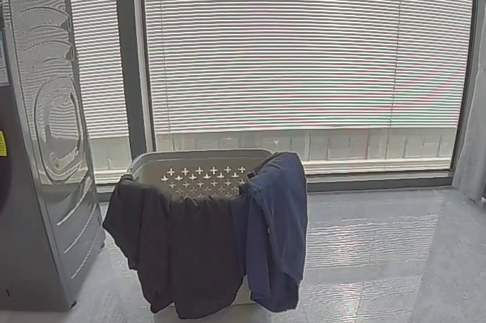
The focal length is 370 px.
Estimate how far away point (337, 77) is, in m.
1.489
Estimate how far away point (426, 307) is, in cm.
90.0
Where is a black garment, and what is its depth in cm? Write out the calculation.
Location: (177, 245)
Opposite edges: (114, 240), (240, 264)
Span in the image = √((240 - 114)² + (264 - 240)²) = 128 px
Actual span ≈ 28.9 cm
Distance = focal length · actual span / span in the image = 370 · 28.9 / 128 = 83.5 cm
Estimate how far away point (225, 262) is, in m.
0.832
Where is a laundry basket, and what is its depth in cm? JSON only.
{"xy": [196, 173], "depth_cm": 104.6}
